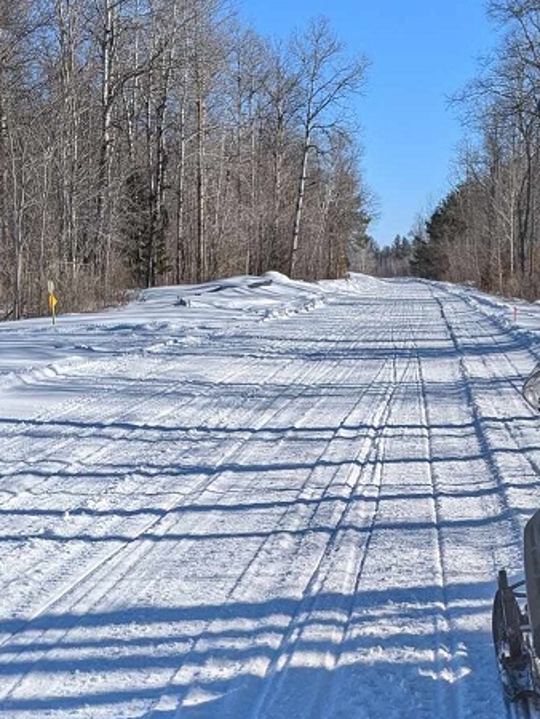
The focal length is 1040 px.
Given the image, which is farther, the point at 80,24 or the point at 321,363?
the point at 80,24

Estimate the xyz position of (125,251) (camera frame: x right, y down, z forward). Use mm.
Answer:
(-6094, -4460, 46988)

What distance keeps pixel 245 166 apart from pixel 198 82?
1057 cm

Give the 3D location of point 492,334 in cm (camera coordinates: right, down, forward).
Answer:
(466, -51, 2175)

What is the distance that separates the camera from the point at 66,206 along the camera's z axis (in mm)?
36289

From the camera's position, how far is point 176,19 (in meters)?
42.5

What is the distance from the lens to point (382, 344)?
18986 mm

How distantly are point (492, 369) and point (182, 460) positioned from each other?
786 cm

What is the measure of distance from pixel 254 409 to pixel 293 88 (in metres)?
44.4

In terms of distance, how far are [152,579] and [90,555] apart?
563 mm

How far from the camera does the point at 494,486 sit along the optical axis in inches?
304

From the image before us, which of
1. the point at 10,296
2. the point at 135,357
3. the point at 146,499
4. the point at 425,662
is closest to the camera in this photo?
the point at 425,662

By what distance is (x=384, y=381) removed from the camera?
13.7 m

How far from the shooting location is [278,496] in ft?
24.3

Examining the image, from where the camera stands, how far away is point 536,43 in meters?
31.7

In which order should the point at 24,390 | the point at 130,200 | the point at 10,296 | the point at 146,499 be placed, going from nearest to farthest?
the point at 146,499, the point at 24,390, the point at 10,296, the point at 130,200

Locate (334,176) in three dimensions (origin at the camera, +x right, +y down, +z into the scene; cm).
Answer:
(426, -1142, 6873)

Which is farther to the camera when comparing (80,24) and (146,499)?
(80,24)

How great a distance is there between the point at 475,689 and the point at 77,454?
16.9 ft

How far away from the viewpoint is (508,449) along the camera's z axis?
911 centimetres

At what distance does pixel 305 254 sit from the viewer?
2330 inches

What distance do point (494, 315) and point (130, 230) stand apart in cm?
2293

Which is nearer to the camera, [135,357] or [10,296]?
[135,357]
